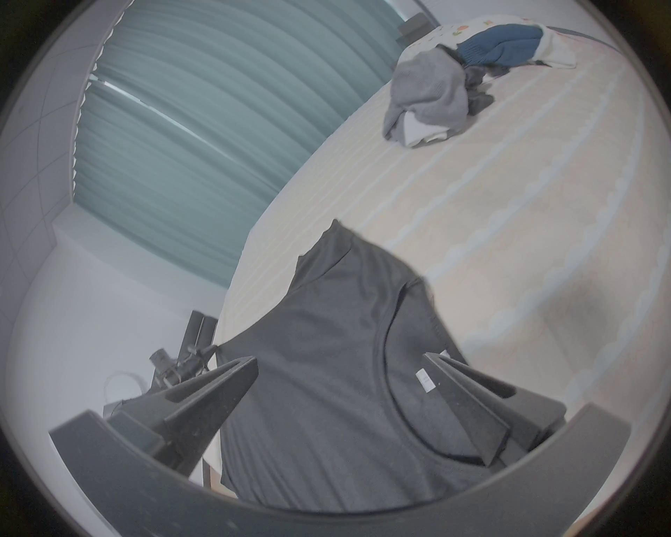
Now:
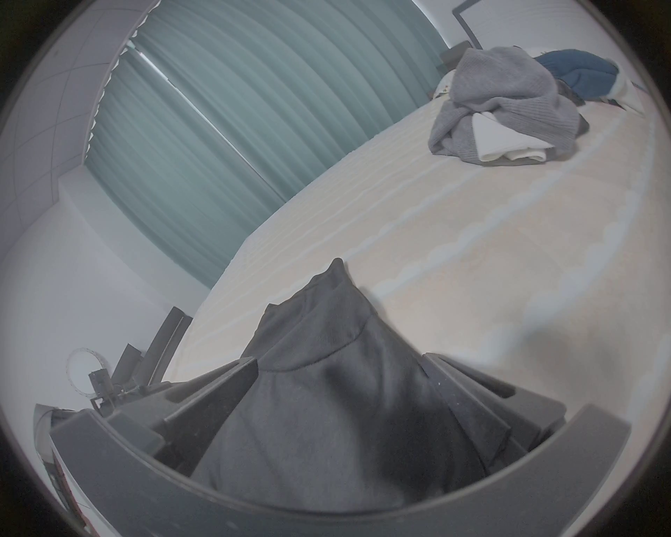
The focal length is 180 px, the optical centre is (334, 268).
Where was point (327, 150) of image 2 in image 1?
[308, 138]
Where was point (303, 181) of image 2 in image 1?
[291, 170]
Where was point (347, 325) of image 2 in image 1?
[343, 245]
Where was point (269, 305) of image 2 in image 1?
[298, 257]
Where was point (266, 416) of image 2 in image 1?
[311, 303]
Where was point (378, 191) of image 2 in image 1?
[353, 174]
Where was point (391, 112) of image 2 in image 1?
[360, 92]
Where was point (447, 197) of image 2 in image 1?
[389, 173]
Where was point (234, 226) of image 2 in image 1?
[235, 222]
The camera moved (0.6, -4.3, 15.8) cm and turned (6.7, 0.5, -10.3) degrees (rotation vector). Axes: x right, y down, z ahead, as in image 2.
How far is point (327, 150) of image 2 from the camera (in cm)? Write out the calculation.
Match in image 1: (308, 138)
Lens distortion: too large to triangulate
Depth ~ 111.6 cm
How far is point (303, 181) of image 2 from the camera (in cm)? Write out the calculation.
Match in image 1: (291, 170)
Lens distortion: too large to triangulate
Depth ~ 125.7 cm
